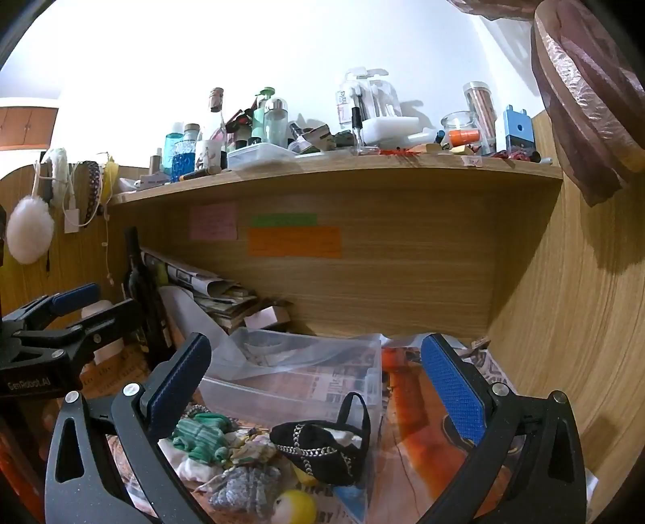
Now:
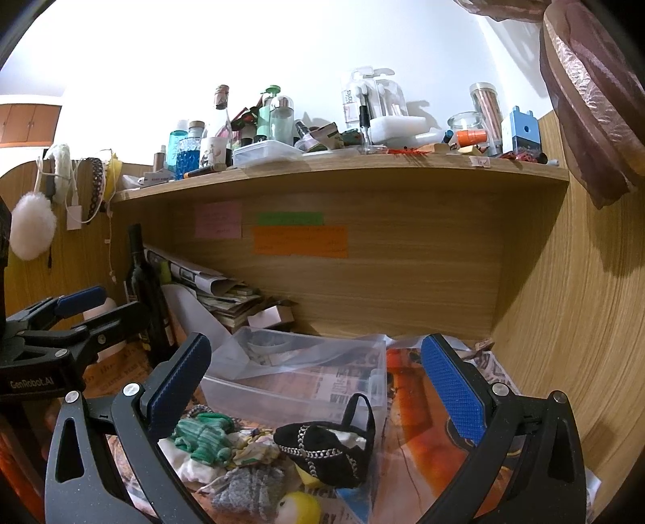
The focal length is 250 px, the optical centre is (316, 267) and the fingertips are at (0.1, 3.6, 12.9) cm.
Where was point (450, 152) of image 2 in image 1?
[442, 152]
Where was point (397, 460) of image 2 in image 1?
[393, 458]
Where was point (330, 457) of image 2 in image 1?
[325, 455]
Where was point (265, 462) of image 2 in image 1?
[262, 460]
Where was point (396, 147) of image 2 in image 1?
[388, 148]
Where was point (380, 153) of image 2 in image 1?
[372, 154]
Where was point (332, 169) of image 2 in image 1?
[324, 171]
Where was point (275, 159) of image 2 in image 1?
[268, 161]
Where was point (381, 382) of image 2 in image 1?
[377, 381]
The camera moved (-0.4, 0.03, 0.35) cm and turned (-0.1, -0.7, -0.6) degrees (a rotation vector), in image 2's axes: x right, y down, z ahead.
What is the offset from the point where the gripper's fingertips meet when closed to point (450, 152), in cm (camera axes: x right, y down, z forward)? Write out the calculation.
In image 1: (442, 152)
Lens distortion: too large to triangulate
Depth ≈ 20.6 cm
Right of the camera ≈ 13.5 cm
Down from the camera ≈ -11.6 cm
Offset = (right, down, depth) − fingertips = (13.5, -11.6, 20.6) − (0.1, 3.6, 12.9) = (13.4, -15.2, 7.7) cm
Would the fingertips close on that exact spot? no
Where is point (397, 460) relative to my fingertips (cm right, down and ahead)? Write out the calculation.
In image 1: (393, 458)
Lens distortion: too large to triangulate
Depth ≈ 21.9 cm
Right of the camera ≈ 9.6 cm
Down from the camera ≈ 22.8 cm
Offset = (right, down, depth) − fingertips = (9.6, 22.8, 21.9) − (0.1, 3.6, 12.9) = (9.5, 19.2, 9.0) cm
Would the fingertips close on that exact spot? no
